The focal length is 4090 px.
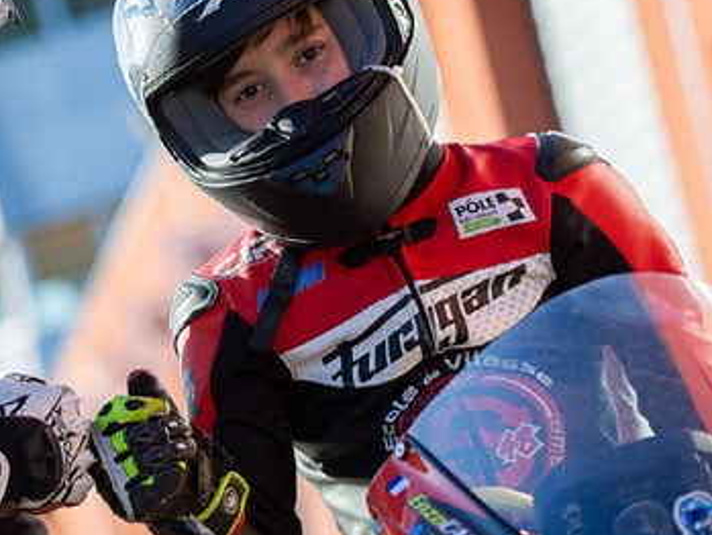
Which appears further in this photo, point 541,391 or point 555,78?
point 555,78

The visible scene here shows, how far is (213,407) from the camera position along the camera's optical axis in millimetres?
7327

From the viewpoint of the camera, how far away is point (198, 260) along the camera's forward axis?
4056 centimetres

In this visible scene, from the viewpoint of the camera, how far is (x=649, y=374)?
5209 mm

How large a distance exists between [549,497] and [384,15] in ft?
9.49

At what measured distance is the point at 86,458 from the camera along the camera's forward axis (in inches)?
246

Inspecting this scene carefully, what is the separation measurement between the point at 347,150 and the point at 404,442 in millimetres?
1976

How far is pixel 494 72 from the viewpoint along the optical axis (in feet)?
87.2

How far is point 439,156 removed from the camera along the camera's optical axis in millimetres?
7824

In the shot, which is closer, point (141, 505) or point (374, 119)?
point (141, 505)

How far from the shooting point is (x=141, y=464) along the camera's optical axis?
6.15m

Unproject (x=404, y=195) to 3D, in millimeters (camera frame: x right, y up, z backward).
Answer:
(91, 135, -7599)

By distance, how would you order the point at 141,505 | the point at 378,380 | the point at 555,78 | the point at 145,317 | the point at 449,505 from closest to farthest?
1. the point at 449,505
2. the point at 141,505
3. the point at 378,380
4. the point at 555,78
5. the point at 145,317

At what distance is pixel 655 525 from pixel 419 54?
3.26 m

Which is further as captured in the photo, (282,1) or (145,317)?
(145,317)

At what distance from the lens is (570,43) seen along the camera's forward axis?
86.7 feet

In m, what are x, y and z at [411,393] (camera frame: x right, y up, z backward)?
(0.10, -0.22, -7.28)

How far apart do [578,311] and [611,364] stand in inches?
9.1

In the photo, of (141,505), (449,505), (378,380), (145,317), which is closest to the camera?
(449,505)

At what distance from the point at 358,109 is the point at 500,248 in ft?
1.19

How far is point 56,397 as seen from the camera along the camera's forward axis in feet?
20.6

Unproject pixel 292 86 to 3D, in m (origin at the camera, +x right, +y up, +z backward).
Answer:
(-0.12, 0.34, -7.66)

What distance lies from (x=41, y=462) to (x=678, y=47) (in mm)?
16745
